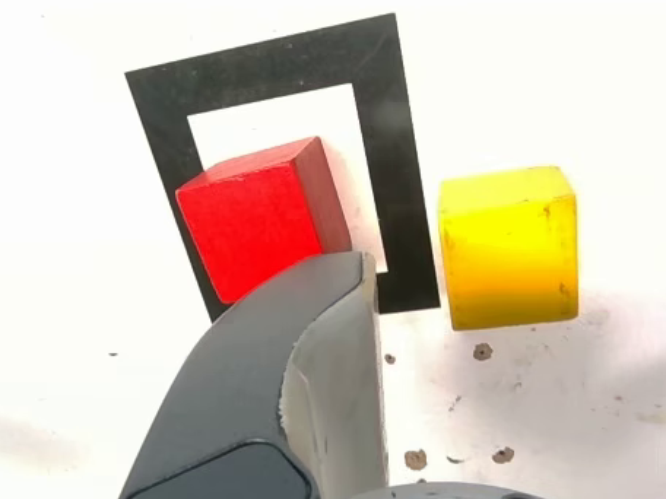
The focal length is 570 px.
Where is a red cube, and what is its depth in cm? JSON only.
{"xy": [257, 225], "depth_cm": 17.7}
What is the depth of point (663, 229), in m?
0.20
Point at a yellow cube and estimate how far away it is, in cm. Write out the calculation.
Pixel: (510, 248)
Edge pixels: (442, 254), (577, 241)
Span in pixels = sqrt((577 - 442)^2 + (254 - 241)^2) = 136 px
Physical span ≈ 3.9 cm
Distance = focal length * physical span / span in pixels = 570 * 3.9 / 136 = 16.3 cm
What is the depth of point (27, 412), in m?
0.28
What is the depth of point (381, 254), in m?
0.22
